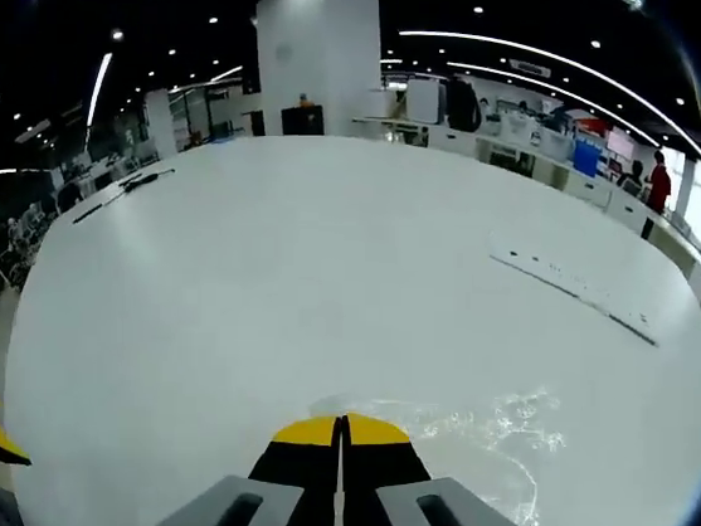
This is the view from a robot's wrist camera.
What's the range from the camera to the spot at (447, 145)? From the lens, the spot at (447, 145) is about 177.3 cm away.
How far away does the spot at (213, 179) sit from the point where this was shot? The scene depth at the spot at (213, 179) is 57.0 cm.
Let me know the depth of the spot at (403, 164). Along the camera's viewing axis, the spot at (403, 164) is 63.7 cm out.
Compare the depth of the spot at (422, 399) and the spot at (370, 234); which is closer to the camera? In this photo, of the spot at (422, 399) and the spot at (370, 234), the one closer to the camera is the spot at (422, 399).
